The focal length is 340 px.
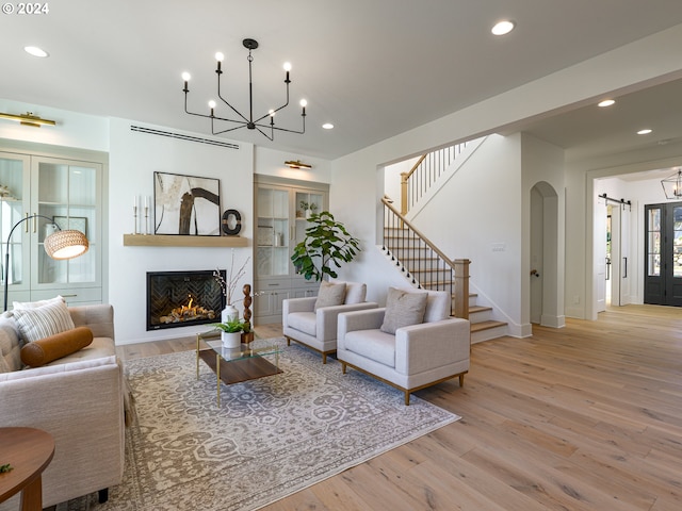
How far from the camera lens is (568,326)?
19.4ft

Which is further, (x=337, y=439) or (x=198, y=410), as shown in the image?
(x=198, y=410)

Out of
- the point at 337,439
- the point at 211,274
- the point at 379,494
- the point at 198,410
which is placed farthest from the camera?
the point at 211,274

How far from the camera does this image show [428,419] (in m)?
2.59

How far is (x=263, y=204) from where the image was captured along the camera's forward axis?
19.8ft

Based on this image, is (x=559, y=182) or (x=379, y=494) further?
(x=559, y=182)

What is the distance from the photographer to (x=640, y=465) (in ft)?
6.80

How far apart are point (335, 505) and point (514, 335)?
4.27 meters

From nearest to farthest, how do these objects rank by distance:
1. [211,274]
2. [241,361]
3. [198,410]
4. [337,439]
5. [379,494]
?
1. [379,494]
2. [337,439]
3. [198,410]
4. [241,361]
5. [211,274]

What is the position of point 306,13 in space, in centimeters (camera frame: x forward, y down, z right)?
(248, -175, -25)

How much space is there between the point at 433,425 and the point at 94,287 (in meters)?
4.56

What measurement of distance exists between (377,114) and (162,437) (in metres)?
4.00

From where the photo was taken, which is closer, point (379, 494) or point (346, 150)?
point (379, 494)

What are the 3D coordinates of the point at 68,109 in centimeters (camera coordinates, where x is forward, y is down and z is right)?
(434, -186, -345)

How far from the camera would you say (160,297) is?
16.3 ft

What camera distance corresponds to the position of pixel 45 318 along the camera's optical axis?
260 centimetres

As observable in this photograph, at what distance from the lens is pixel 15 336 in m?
2.42

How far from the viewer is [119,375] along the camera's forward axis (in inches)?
68.1

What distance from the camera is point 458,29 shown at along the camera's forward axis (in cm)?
265

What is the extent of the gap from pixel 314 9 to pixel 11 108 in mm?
4137

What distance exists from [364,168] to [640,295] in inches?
308

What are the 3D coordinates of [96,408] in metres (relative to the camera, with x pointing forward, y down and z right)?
(1.63, 0.73, -1.16)

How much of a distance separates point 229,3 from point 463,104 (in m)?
2.73
